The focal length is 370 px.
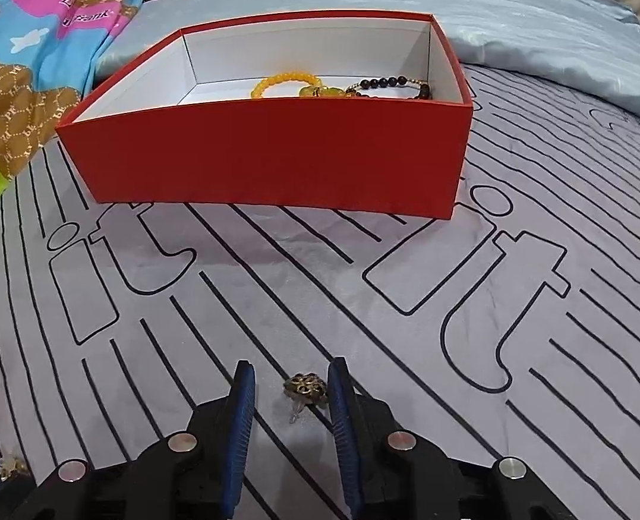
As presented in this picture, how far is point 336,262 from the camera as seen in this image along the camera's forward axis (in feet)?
0.556

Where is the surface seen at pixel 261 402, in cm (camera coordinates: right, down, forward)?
(-2.2, 5.4, 13.2)

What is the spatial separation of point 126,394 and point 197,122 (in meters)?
0.127

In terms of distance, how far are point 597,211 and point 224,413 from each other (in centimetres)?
23.0

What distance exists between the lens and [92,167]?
190mm

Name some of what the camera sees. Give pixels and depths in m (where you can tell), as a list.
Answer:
- pale blue quilt (558, 43): 0.313 m
- red jewelry box (273, 156): 0.169 m
- yellow bead bracelet (284, 83)
- dark bead bracelet (394, 82)

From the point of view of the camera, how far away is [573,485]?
9.6cm

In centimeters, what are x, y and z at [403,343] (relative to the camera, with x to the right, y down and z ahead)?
(3.4, 3.3, 14.3)

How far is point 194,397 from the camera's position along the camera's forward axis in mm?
134

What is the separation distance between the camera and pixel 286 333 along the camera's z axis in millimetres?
150

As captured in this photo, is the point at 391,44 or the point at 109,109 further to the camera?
the point at 391,44

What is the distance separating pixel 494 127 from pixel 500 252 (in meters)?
0.125

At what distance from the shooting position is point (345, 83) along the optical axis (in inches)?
11.38

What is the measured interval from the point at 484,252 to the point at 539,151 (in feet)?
0.381

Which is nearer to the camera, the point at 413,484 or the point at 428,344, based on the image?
the point at 413,484

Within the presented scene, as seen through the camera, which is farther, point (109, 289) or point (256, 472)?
point (109, 289)

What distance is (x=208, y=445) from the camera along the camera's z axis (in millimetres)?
75

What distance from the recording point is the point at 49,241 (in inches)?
7.77
